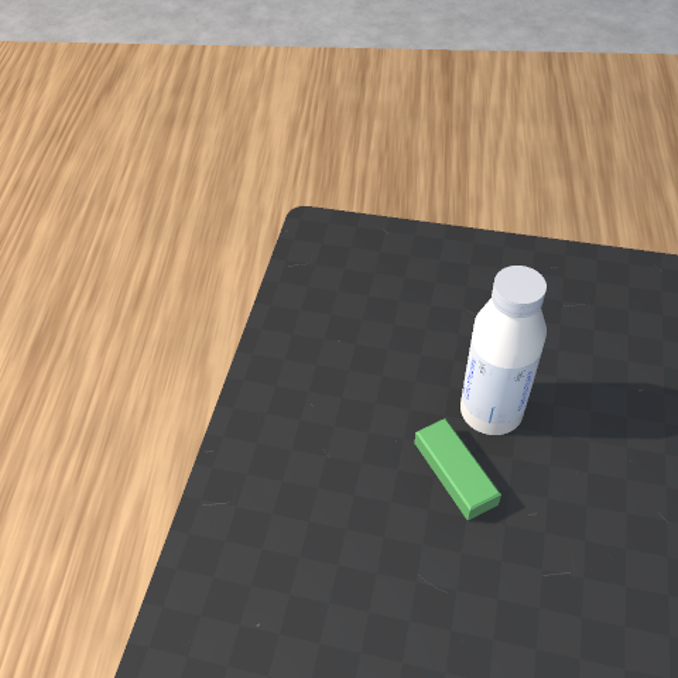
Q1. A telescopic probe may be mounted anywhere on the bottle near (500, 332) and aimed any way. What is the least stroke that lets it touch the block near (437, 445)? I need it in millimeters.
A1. Approximately 18 millimetres

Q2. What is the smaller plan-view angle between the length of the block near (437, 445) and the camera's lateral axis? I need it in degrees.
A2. Approximately 62 degrees

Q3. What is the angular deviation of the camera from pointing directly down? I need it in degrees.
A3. Approximately 38 degrees

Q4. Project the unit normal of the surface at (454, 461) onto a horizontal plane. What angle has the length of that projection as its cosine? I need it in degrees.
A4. Approximately 90 degrees

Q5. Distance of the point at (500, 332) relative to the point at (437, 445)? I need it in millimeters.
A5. Approximately 98 millimetres

